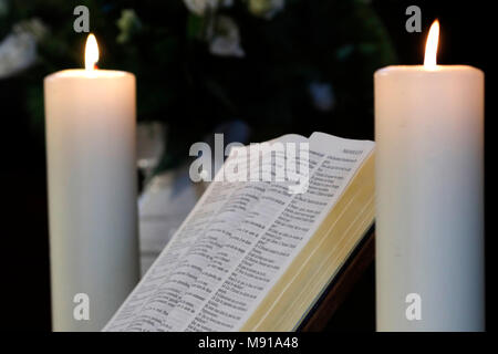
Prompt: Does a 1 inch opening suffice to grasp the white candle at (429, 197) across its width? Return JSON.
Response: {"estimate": false}

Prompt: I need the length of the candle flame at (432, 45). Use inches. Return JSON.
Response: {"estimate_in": 1.3}

